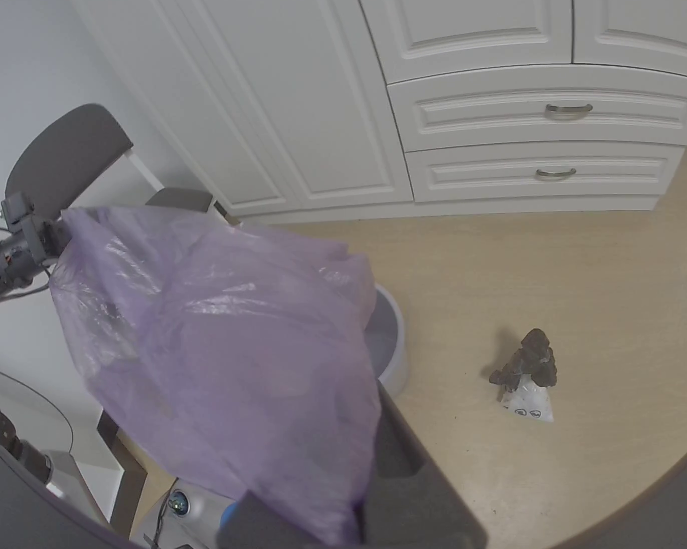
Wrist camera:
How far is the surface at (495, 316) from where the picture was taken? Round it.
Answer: approximately 58 centimetres
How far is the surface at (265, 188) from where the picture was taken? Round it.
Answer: approximately 87 centimetres
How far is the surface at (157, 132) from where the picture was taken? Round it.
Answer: approximately 74 centimetres
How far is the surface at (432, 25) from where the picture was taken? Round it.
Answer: approximately 34 centimetres
